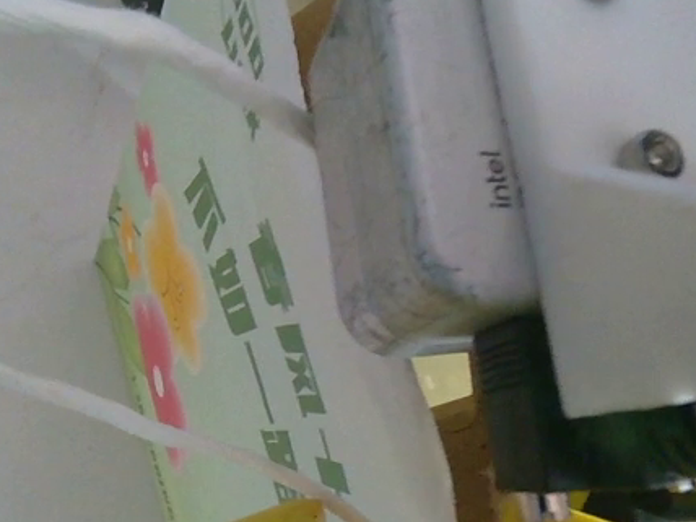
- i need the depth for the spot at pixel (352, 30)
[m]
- Its depth is about 0.066 m.
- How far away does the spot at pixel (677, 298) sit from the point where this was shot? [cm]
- About 4.7 cm.
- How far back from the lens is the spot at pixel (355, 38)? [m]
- I'd estimate 0.066 m.
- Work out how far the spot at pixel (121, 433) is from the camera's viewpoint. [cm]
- The depth is 31.2 cm.
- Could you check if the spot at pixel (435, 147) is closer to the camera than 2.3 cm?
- no
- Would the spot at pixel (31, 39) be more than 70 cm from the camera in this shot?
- no
